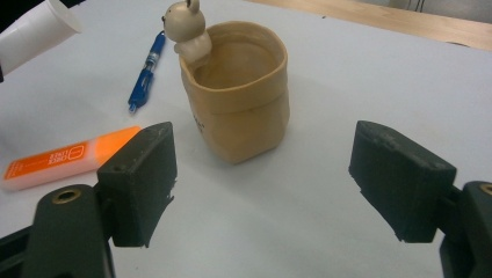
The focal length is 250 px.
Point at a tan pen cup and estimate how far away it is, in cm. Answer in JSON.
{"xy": [238, 89], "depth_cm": 13.7}
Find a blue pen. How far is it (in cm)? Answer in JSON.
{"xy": [145, 72], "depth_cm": 27.3}
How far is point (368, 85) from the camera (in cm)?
23.9
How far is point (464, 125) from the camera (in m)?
0.20
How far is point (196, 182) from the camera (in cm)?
19.1
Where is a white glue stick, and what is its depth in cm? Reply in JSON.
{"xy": [35, 31], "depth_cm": 16.6}
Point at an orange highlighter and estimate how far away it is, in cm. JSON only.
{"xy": [66, 156], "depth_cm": 19.9}
